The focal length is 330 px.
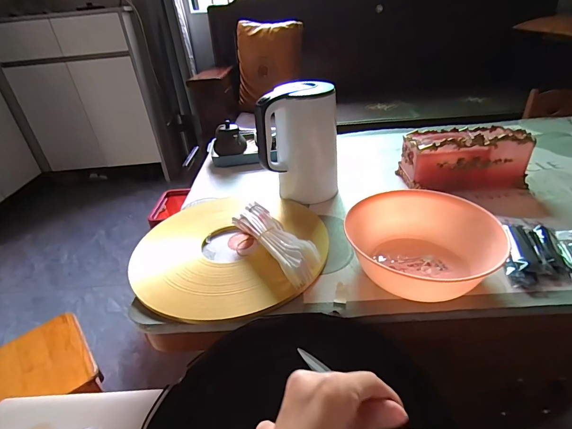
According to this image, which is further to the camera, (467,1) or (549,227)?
(467,1)

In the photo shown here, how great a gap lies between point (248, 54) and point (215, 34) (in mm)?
321

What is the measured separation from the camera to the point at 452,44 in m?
1.780

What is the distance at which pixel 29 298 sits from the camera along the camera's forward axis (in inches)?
56.36

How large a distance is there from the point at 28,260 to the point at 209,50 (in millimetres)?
1615

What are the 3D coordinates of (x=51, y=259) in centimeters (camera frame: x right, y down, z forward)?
(-117.4, 22.4, 167.7)

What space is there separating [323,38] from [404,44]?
479 millimetres

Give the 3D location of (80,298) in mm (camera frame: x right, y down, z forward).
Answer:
(-857, 348, 1394)

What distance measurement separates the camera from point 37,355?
82.5 cm

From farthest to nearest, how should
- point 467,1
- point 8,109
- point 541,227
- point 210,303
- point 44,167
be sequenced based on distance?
1. point 44,167
2. point 8,109
3. point 467,1
4. point 541,227
5. point 210,303

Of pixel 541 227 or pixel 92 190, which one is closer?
pixel 541 227

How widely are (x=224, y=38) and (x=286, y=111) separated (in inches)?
65.61

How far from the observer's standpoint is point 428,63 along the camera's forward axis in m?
1.890

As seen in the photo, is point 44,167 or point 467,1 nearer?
point 467,1

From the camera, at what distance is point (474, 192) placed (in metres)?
0.780

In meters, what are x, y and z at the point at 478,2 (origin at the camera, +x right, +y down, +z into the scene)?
(0.960, -1.056, 1.664)

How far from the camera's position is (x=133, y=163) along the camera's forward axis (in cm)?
219.2

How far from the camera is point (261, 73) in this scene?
193.2 centimetres

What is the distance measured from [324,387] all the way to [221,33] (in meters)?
2.260

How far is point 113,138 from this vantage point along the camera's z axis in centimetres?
212.1

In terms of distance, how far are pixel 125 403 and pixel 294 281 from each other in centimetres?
43.4

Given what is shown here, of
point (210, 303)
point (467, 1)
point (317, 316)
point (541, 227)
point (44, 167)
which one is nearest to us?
point (317, 316)

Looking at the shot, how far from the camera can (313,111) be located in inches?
28.34
